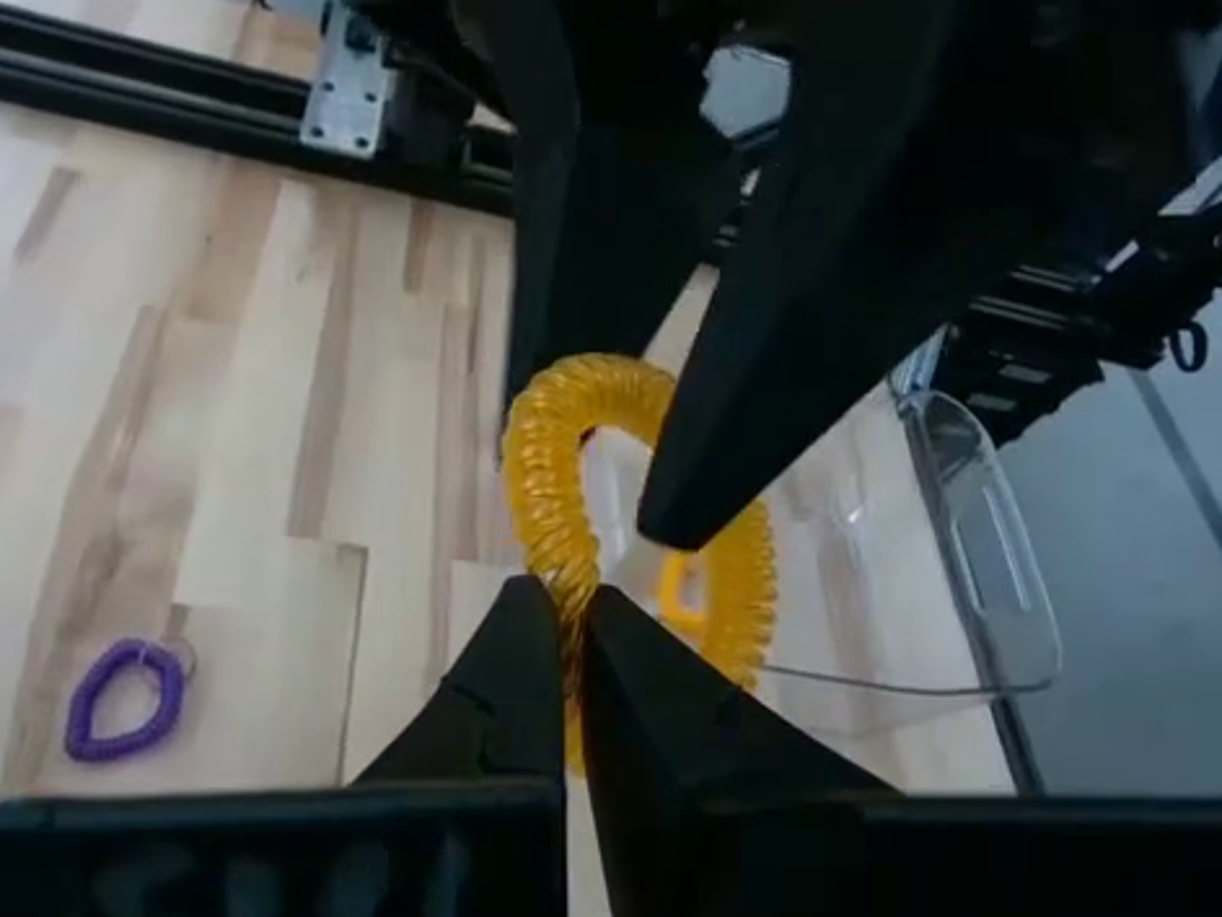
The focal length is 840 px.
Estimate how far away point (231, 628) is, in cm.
38.8
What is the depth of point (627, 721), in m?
0.075
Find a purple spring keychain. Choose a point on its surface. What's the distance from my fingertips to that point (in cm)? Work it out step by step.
Where the fingertips would meet: at (577, 621), depth ≈ 11.0 cm
Purple spring keychain: at (91, 749), depth ≈ 34.0 cm
Forward = object depth − fingertip depth = 34.0 − 11.0 = 23.0 cm
Right of the fingertips ≈ -17.6 cm
Down from the fingertips ≈ 9.3 cm
Total distance = √(forward² + right² + down²) = √(23.0² + (-17.6)² + 9.3²) = 30.4 cm
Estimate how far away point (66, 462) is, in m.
0.412
